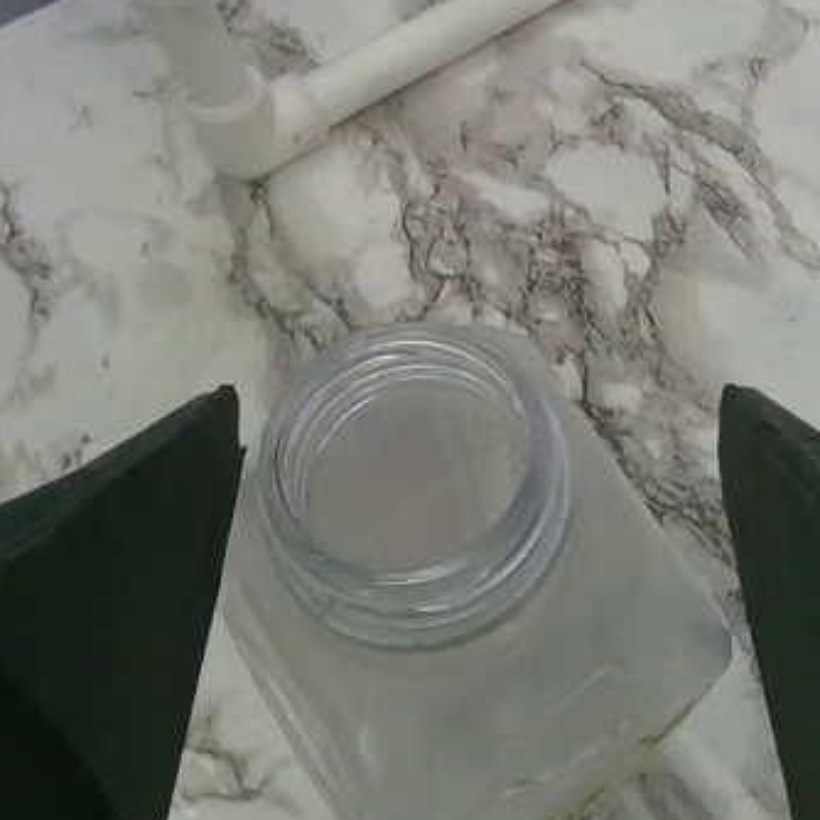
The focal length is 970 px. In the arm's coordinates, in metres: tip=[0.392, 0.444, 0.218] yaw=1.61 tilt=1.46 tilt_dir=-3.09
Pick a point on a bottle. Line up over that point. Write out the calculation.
Bottle: pixel (389, 595)
Going straight down, the gripper lands at: (475, 415)
Error right in the picture ≈ -0.009 m
Error up in the picture ≈ -0.033 m
Picture right, in the arm's axes = (cos(yaw), sin(yaw)) = (cos(1.61), sin(1.61)) = (-0.039, 0.999)
Picture up, in the arm's axes = (-sin(yaw), cos(yaw)) = (-0.999, -0.039)
Move = error right * picture right + error up * picture up = -0.009 * (-0.039, 0.999) + (-0.033) * (-0.999, -0.039) = (0.033, -0.008) m
New position = tip + move = (0.392, 0.444) + (0.033, -0.008) = (0.425, 0.436) m
Distance to move = sqrt(0.033^2 + (-0.008)^2) = 0.034 m
Lined up to begin with (within 0.02 m)? 0.034 >= 0.02, so no
